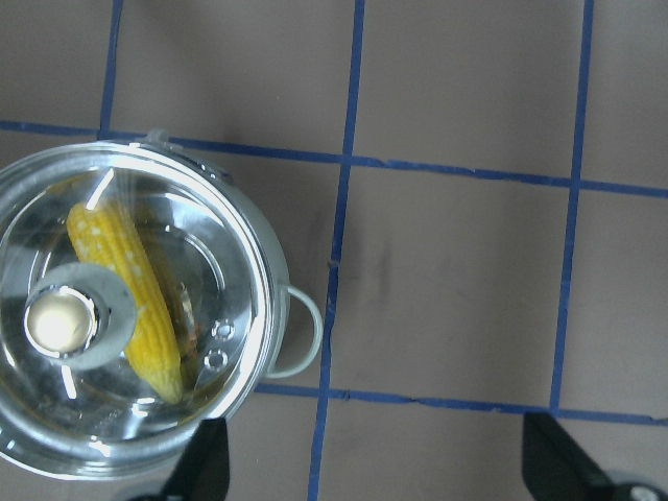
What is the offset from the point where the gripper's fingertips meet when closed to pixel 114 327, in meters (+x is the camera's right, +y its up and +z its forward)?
(-0.152, 0.009, 0.146)

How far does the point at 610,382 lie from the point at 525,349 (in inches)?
3.74

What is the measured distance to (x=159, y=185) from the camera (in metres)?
0.381

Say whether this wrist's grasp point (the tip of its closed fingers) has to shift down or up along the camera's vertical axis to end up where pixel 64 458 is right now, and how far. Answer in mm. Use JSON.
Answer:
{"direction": "down", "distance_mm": 92}

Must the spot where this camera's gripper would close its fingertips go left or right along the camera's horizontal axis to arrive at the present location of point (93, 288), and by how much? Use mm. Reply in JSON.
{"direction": "left", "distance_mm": 164}

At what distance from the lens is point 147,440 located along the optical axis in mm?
355

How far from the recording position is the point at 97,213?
384 mm

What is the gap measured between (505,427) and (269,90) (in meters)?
0.413

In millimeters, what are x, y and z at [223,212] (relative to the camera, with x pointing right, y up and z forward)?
(-81, 28, 352)

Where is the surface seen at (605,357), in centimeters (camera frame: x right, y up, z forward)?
(27.5, -10.9, 49.5)

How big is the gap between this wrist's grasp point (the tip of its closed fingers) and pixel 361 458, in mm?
360

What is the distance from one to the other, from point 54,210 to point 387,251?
29.4 cm

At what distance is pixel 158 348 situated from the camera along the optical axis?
39.2 centimetres

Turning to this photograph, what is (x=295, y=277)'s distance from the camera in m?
0.483

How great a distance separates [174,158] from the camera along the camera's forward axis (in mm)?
352

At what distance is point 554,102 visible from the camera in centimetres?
49.3

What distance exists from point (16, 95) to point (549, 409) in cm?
61.7

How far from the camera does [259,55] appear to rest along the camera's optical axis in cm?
48.2

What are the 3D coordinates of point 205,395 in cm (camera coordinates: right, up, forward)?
(-10.4, -11.5, 38.6)

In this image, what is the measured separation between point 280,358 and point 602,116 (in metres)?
0.409

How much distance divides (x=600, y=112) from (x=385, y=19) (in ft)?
0.782

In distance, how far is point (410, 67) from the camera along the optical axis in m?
0.487
